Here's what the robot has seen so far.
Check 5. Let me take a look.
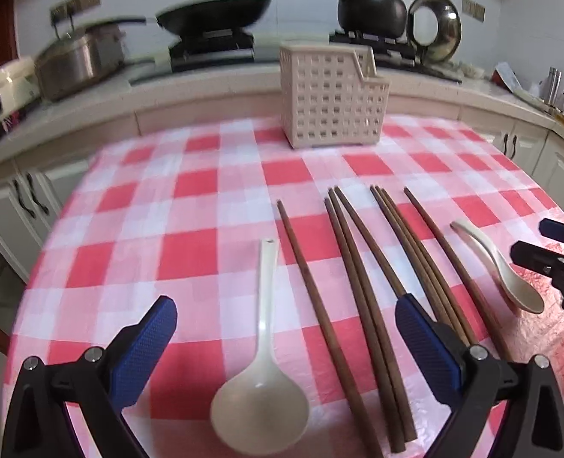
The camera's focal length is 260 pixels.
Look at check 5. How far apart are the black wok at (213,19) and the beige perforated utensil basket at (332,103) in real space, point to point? Taking depth into account, the black wok at (213,19) and the beige perforated utensil basket at (332,103) are 41.1 cm apart.
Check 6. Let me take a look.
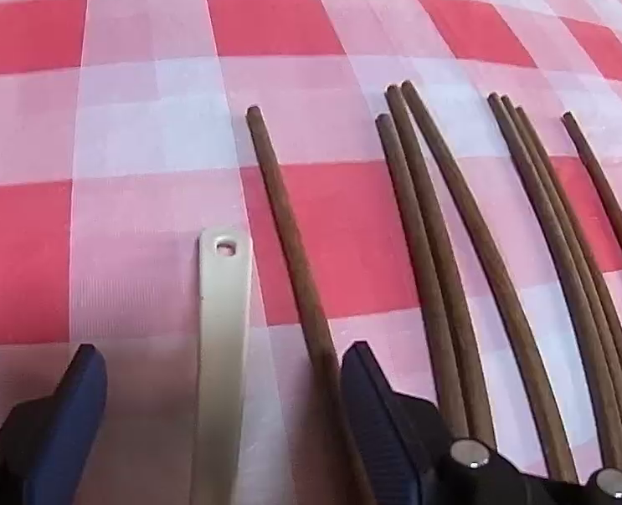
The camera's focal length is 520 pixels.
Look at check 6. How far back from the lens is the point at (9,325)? The picture puts the point at (9,325) at a depth of 13.0 cm.
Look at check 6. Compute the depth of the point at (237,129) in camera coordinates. The point at (237,129) is at a depth of 18.2 cm.
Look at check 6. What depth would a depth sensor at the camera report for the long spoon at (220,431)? Measured from the camera, the long spoon at (220,431) is 12.9 cm away.
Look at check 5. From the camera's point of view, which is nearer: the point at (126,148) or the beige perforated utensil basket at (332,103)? When the point at (126,148) and the beige perforated utensil basket at (332,103) are compared by distance to the camera, the closer is the beige perforated utensil basket at (332,103).
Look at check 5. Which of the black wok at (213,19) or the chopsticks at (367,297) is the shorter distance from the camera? Of the black wok at (213,19) and the chopsticks at (367,297), the shallower in depth is the chopsticks.
